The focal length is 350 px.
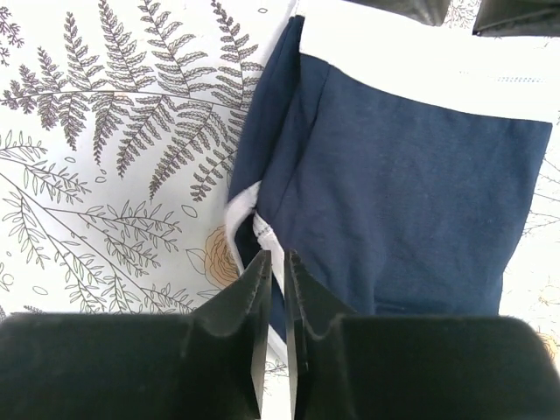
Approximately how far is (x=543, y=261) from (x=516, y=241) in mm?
37

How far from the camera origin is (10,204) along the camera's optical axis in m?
0.169

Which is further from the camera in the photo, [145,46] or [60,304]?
[60,304]

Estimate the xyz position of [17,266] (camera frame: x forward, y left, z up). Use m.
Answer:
(0.175, 0.136, -0.027)

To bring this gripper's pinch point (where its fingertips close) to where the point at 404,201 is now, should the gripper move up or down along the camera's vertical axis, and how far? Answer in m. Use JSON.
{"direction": "up", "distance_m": 0.025}

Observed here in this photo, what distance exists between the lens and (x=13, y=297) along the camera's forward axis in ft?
0.585

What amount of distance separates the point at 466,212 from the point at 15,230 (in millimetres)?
229

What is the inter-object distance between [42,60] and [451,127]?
7.78 inches

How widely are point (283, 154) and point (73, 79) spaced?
10.6 centimetres

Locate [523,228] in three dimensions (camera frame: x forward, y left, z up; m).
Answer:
(0.177, -0.127, -0.008)

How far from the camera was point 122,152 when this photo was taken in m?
0.168

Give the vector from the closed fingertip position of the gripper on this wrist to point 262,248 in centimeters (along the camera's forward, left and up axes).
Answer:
(2.0, 0.8, 0.2)

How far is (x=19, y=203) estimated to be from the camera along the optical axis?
17.0 centimetres

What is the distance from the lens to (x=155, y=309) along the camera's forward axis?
0.606 feet

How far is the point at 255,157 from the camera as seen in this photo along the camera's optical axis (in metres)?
0.162

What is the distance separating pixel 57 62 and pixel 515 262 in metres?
0.261

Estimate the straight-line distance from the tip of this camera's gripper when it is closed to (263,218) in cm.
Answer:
2.3

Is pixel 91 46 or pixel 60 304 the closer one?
pixel 91 46

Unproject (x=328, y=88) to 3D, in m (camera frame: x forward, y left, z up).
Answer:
(0.156, -0.022, 0.057)

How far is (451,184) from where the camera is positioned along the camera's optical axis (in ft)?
0.561

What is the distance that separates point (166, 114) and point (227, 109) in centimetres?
2.9

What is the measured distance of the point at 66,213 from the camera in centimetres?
17.2

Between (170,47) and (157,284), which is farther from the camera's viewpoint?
(157,284)

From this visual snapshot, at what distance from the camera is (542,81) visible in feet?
0.576

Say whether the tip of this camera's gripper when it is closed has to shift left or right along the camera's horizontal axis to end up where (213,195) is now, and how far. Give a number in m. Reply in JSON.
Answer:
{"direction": "left", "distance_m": 0.032}
